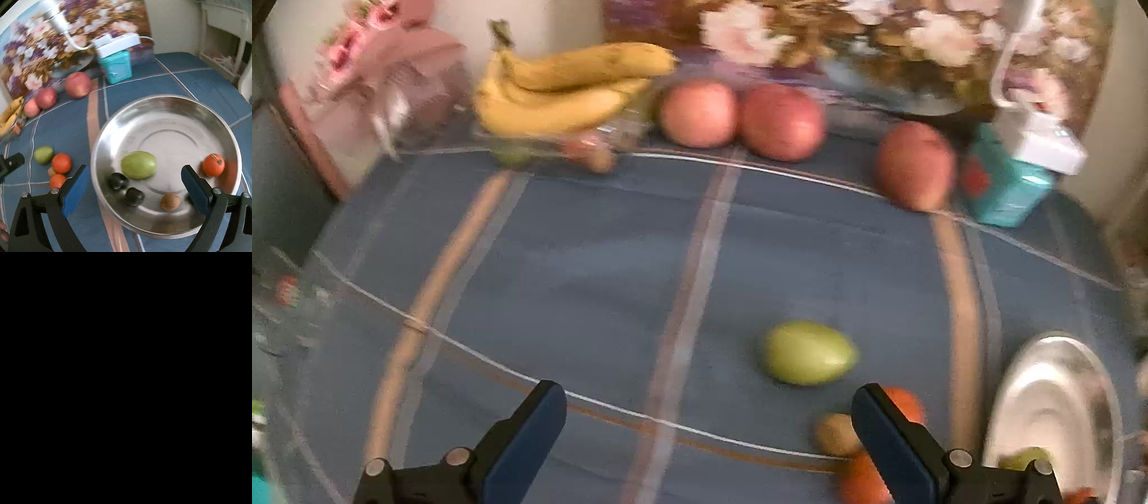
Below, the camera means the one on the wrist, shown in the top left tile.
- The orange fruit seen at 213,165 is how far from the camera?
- 5.0 in
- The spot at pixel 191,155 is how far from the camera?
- 6.8 in
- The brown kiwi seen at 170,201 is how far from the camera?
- 4.9 in
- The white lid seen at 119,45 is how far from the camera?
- 10.0 in
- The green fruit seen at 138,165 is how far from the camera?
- 5.8 in
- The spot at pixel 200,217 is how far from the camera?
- 3.9 in
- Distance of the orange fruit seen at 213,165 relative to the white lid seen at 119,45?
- 12.7 in
